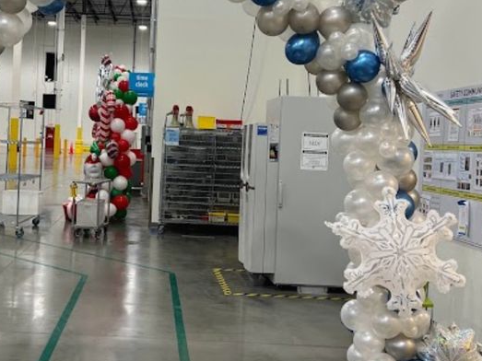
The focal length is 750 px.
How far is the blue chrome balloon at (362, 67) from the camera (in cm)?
502.0
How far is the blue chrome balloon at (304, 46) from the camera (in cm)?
517.2
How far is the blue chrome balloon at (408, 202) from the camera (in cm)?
507.8
